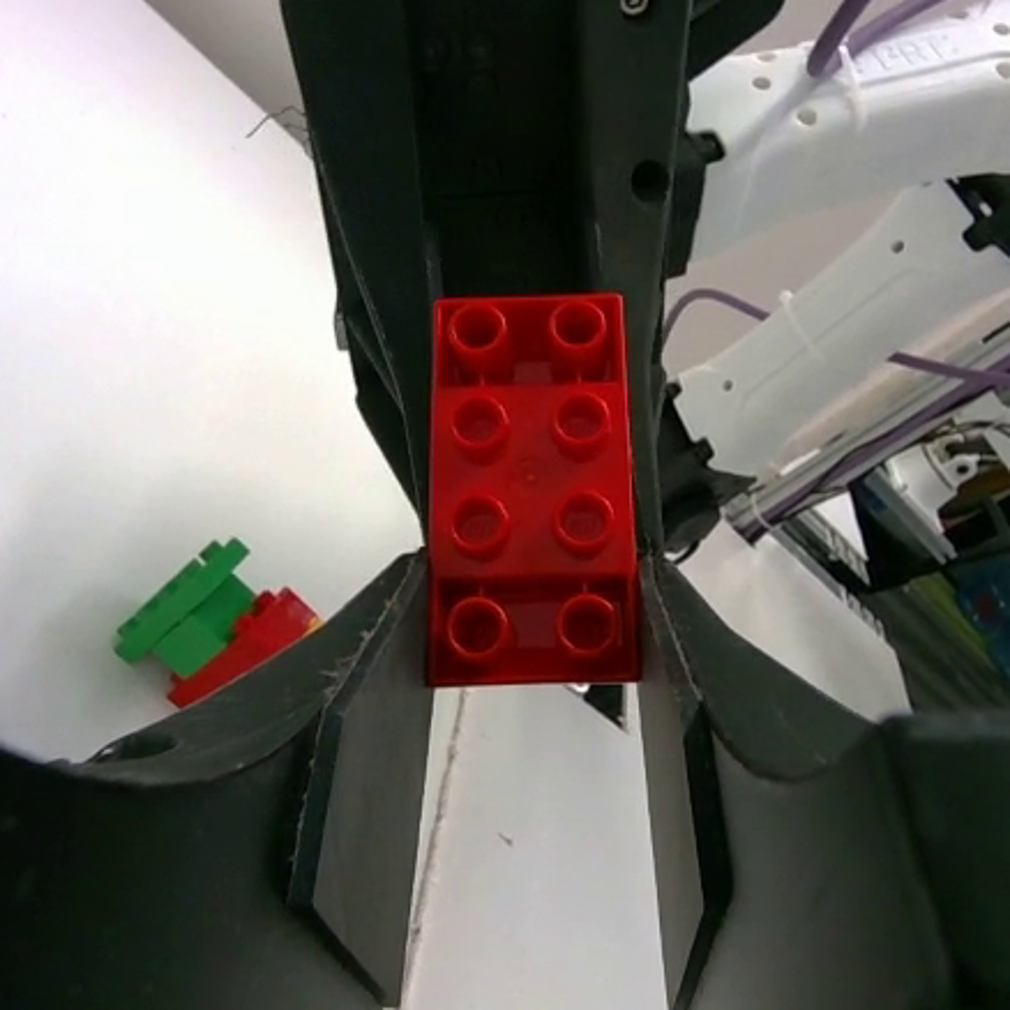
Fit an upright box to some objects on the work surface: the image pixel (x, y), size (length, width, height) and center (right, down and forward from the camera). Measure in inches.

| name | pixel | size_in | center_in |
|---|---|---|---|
| green toy brick | [204, 577] | [1.1, 0.8, 2.4] | [-5.2, 1.6, 15.1] |

